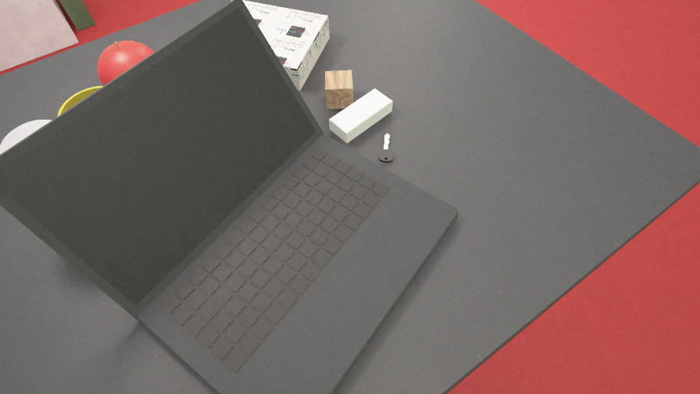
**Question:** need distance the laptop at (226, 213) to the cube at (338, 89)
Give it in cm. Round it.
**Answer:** 23cm.

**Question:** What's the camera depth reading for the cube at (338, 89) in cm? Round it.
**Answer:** 59cm.

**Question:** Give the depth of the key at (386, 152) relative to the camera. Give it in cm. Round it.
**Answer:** 57cm.

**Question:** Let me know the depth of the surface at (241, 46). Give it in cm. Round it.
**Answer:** 49cm.

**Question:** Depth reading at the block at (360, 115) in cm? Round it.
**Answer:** 58cm.

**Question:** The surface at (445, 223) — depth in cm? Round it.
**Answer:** 50cm.

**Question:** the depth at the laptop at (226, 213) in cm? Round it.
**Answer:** 50cm.

